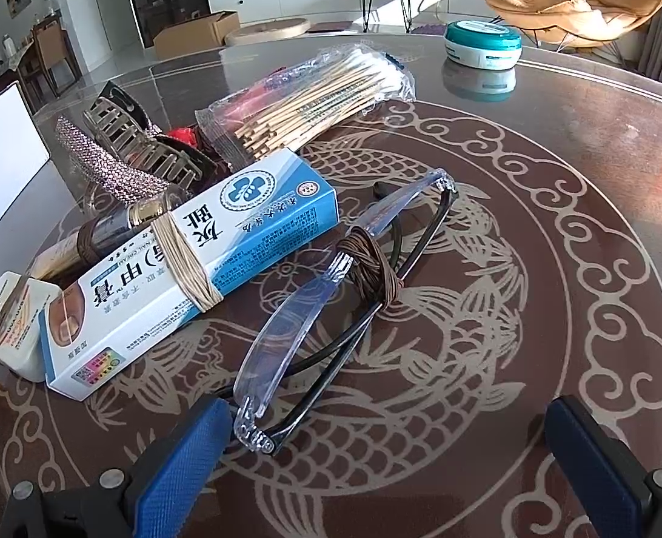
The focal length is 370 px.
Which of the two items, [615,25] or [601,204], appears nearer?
[601,204]

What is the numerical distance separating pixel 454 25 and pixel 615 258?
0.276 m

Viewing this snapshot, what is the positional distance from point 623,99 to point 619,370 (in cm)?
30.9

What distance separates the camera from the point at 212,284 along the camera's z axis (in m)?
0.145

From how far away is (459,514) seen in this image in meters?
0.091

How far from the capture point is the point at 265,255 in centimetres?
15.4

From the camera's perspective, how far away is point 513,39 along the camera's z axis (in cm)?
27.2

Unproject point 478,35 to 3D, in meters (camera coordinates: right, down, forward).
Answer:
(0.125, -0.216, 0.273)

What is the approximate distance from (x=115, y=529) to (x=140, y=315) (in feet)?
0.300

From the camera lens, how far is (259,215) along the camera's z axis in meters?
0.148

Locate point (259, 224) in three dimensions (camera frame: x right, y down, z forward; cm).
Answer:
(-2.8, -1.7, 14.5)

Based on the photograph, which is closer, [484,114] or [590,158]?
[590,158]

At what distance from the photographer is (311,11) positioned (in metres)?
2.449

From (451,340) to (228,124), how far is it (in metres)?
0.174

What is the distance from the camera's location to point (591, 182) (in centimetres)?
17.8

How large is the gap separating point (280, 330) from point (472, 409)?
0.228 ft

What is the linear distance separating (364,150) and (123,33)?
4850mm

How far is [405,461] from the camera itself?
10.6cm

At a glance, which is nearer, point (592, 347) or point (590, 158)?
point (592, 347)

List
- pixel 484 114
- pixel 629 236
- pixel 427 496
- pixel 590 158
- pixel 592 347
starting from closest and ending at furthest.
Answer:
pixel 427 496, pixel 592 347, pixel 629 236, pixel 590 158, pixel 484 114

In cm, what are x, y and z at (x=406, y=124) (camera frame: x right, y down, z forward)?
(4.8, -9.7, 23.3)

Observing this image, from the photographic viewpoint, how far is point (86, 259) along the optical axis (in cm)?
16.9

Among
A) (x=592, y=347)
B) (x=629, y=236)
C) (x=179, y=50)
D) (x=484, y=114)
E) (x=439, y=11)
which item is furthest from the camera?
(x=179, y=50)
